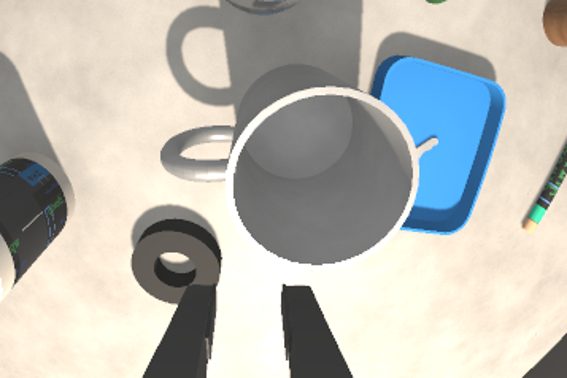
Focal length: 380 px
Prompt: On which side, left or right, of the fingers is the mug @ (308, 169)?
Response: right

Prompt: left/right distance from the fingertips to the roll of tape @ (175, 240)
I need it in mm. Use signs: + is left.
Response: 52

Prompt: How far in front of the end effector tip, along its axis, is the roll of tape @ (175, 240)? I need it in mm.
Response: 149

